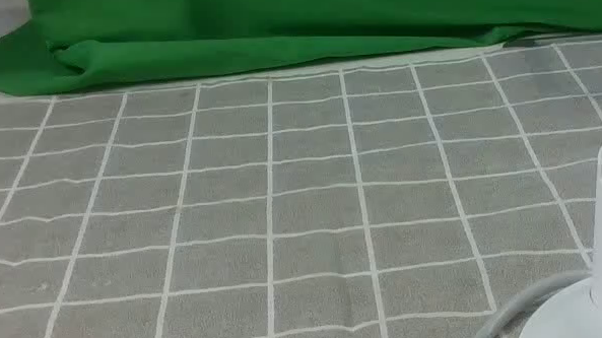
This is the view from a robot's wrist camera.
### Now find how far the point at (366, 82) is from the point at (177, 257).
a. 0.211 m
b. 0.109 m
a.

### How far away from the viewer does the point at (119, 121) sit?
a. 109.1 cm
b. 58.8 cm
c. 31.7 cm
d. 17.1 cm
b.

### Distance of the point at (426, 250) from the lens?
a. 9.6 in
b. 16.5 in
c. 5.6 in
b.

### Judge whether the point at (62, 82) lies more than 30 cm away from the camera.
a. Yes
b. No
a.

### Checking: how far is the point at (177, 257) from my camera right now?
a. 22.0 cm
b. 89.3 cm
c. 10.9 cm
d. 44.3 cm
d.

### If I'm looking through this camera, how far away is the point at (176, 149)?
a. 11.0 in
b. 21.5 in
b.

